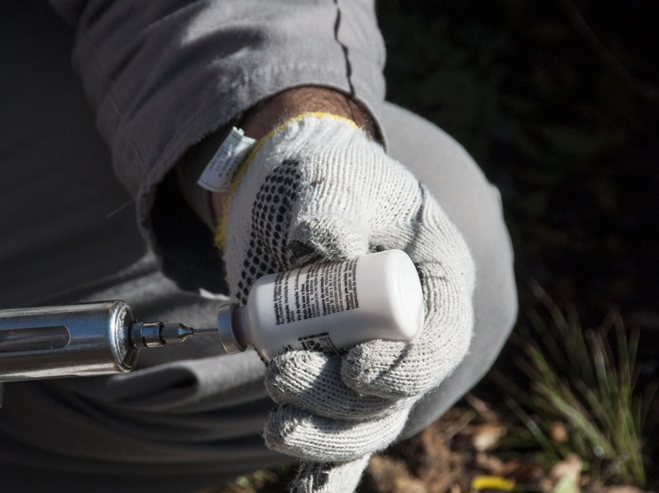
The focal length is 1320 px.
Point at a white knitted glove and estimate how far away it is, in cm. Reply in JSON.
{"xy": [343, 222], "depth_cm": 50.0}
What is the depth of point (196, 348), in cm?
64.5
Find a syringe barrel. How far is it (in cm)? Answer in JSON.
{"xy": [29, 342], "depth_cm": 52.1}
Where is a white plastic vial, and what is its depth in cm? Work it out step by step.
Position in the image: (327, 306)
Opposite edges: (219, 327), (421, 289)
Apparent size = √((421 - 219)² + (327 - 289)²) = 206 px
True size ≈ 7.6 cm
Depth = focal length × true size / apparent size = 1320 × 7.6 / 206 = 48.7 cm
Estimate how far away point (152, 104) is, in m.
0.60
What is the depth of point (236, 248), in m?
0.55
